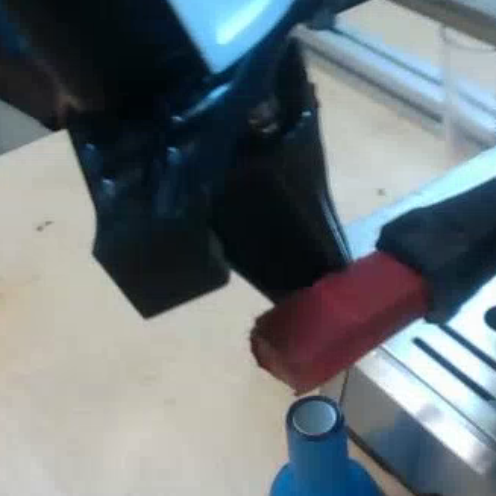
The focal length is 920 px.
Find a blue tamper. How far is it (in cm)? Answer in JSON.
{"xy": [325, 489], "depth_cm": 39.8}
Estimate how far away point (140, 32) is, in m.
0.201
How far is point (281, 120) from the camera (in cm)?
23.5
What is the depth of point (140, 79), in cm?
20.7
